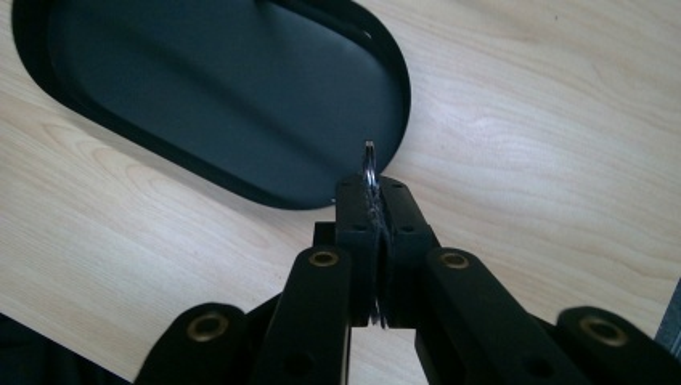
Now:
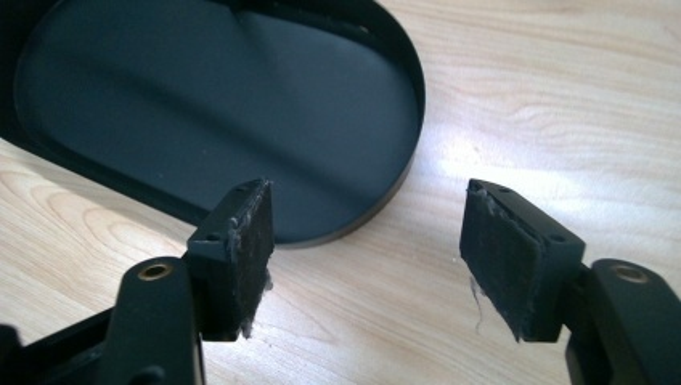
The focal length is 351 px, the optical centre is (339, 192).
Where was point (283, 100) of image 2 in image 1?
[296, 89]
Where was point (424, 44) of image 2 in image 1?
[415, 53]
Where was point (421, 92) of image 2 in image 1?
[408, 96]
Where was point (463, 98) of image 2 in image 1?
[438, 105]
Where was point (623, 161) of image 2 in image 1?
[542, 166]
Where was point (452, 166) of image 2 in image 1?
[423, 158]
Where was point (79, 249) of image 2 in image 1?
[125, 197]
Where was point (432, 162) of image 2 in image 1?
[409, 154]
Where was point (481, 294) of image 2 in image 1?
hidden
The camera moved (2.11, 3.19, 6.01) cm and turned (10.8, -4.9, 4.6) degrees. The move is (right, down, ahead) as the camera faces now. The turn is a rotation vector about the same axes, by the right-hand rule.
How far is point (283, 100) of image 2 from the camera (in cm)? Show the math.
In image 1: (296, 89)
Lens distortion: small
With the camera's turn undone = (296, 89) rotated by (-10.8, 4.9, -4.6) degrees = (322, 161)
Parallax in y = 161 - 100 = 61 px
Pixels from centre = 161 - 192 = -31 px
Depth = (focal length · move down - pixels from centre · move ahead) / parallax = (351 · 3.19 - (-31) · 6.01) / 61 = (1119.69 - (-186.31)) / 61 = 1306 / 61 = 21.4 cm
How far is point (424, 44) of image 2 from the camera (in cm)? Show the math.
In image 1: (415, 53)
Lens distortion: small
With the camera's turn undone = (415, 53) rotated by (-10.8, 4.9, -4.6) degrees = (433, 116)
Parallax in y = 116 - 44 = 72 px
Pixels from centre = 116 - 192 = -76 px
Depth = (focal length · move down - pixels from centre · move ahead) / parallax = (351 · 3.19 - (-76) · 6.01) / 72 = (1119.69 - (-456.76)) / 72 = 1576.45 / 72 = 21.9 cm
